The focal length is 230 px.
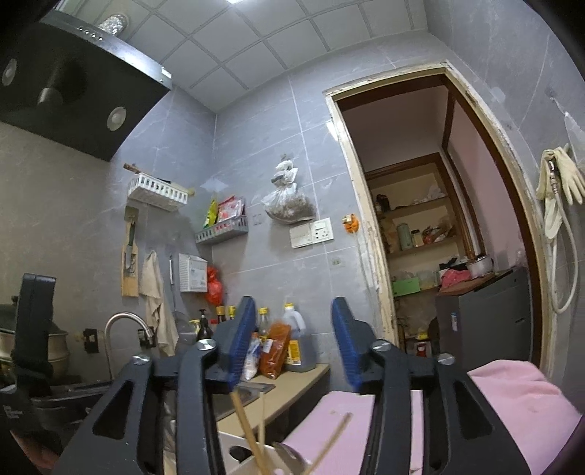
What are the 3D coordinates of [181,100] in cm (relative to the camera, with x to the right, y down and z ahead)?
(-68.1, -90.0, 107.6)

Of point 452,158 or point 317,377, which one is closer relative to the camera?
point 317,377

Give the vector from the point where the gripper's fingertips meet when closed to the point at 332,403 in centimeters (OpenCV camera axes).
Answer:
(9.2, 32.0, 27.6)

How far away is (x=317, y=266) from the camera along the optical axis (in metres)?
0.842

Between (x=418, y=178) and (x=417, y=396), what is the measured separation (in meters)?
2.138

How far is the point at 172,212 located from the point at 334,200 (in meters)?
0.718

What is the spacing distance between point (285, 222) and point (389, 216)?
147.9cm

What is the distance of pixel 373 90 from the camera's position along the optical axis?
3.002 ft

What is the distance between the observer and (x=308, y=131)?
3.188 ft

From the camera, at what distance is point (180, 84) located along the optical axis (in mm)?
1055

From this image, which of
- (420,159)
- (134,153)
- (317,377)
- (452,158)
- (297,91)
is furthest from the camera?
(420,159)

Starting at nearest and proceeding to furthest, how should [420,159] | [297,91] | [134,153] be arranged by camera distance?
[134,153] → [297,91] → [420,159]

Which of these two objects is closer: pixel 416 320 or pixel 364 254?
pixel 364 254

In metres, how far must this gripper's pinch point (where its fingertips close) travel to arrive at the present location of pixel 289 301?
0.763

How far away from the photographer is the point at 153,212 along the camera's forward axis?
0.833 meters

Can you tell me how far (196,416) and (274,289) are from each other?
87.8 cm

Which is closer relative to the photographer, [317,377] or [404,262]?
[317,377]

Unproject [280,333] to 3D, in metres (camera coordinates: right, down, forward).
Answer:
(-0.035, 0.317, 0.750)

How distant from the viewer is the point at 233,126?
1239 millimetres

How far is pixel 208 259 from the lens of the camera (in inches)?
42.72

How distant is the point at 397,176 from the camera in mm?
2004

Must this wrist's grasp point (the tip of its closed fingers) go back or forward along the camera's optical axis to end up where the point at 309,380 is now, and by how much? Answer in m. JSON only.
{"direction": "forward", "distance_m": 0.470}

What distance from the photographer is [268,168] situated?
103.5 cm

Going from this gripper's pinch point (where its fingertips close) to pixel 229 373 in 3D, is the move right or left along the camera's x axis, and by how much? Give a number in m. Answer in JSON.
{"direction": "left", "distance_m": 0.022}

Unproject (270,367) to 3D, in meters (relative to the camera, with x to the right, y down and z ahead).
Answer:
(-0.068, 0.419, 0.682)

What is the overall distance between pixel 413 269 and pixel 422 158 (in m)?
1.091

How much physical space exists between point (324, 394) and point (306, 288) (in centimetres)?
43.0
